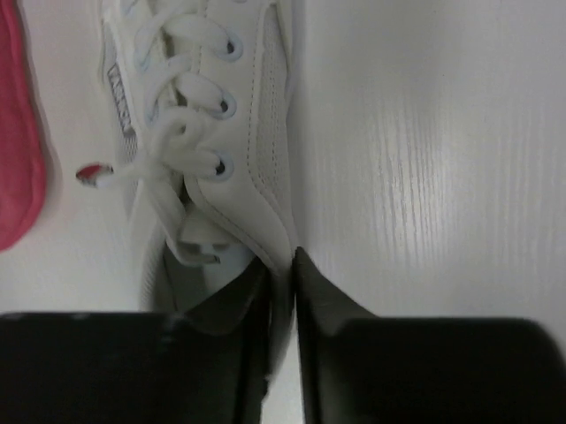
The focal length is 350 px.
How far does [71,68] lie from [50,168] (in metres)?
0.06

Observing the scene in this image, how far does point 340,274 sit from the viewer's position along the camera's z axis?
0.629 feet

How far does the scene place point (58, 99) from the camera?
0.608 feet

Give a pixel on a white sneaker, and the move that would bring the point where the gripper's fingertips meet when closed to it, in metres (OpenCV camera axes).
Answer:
[221, 150], offset (-0.020, -0.037, -0.039)

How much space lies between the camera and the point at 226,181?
0.11 meters

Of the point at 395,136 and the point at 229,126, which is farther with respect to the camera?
the point at 395,136

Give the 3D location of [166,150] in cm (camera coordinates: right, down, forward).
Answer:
(-3.7, -2.0, 10.7)

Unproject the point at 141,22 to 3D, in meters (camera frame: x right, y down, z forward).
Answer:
(-0.049, -0.065, 0.115)

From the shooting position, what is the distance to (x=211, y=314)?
0.08m

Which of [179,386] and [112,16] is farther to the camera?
[112,16]

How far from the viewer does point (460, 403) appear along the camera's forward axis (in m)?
0.03

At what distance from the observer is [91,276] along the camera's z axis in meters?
0.21

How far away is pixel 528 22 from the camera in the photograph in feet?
0.49

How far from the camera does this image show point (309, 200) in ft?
0.60

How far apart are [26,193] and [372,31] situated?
19.2 cm

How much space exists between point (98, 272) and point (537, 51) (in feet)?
0.85

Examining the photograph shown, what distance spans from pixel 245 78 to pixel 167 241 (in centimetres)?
6.1
